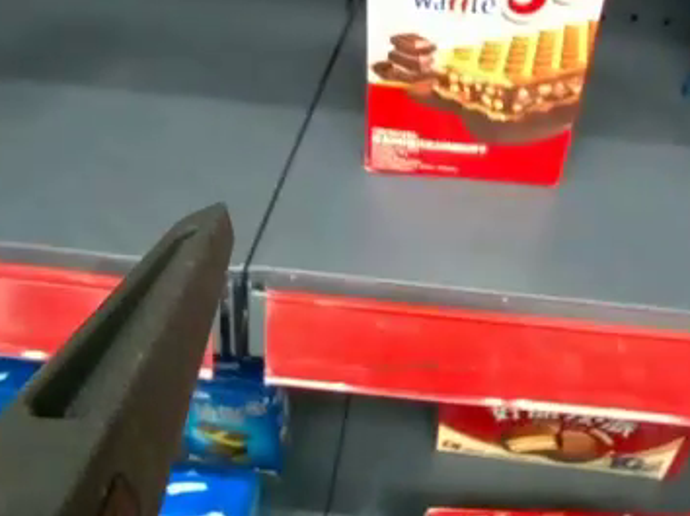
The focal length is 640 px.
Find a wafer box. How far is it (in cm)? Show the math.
Location: (490, 34)
Endpoints: (368, 39), (596, 41)
Size in the image = sqrt((596 - 368)^2 + (41 - 39)^2) = 228 px
Real size ≈ 10.3 cm
Distance from the camera = focal length * real size / size in the image = 640 * 10.3 / 228 = 28.9 cm
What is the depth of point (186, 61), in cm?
39.8
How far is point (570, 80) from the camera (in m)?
0.298
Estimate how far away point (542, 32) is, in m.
0.286
